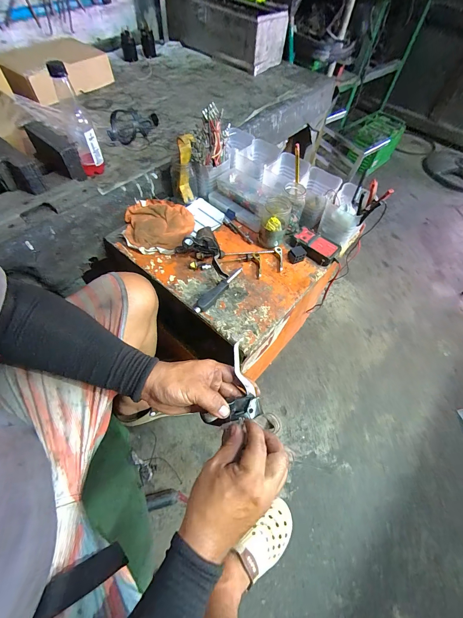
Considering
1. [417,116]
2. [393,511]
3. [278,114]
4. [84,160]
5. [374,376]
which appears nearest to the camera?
[84,160]

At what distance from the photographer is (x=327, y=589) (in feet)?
2.310

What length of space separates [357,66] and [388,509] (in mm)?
1989

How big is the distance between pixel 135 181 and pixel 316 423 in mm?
881

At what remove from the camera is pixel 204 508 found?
0.296 m

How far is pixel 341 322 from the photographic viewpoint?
112.0 cm

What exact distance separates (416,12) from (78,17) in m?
1.705

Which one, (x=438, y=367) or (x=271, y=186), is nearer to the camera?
(x=271, y=186)

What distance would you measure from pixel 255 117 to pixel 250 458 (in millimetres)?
941

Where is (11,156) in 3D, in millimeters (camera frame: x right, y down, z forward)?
(-406, -282, 506)

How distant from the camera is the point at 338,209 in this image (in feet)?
2.028

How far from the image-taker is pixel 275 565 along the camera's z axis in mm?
705

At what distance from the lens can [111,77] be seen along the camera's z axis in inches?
34.23

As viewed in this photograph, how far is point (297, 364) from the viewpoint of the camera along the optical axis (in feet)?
3.278

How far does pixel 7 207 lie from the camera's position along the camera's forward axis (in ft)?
1.729

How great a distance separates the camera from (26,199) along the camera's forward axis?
1.761 feet

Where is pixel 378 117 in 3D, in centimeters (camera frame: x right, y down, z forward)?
(84.7, -109.7, 157.7)

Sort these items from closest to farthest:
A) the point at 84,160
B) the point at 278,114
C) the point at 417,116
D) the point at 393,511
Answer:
the point at 84,160 → the point at 393,511 → the point at 278,114 → the point at 417,116

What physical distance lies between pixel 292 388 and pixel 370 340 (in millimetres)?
378

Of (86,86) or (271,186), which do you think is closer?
(271,186)

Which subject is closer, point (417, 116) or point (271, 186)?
point (271, 186)

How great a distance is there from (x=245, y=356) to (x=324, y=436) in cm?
54.1

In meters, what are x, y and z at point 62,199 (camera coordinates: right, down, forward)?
(-0.347, -0.224, 0.563)
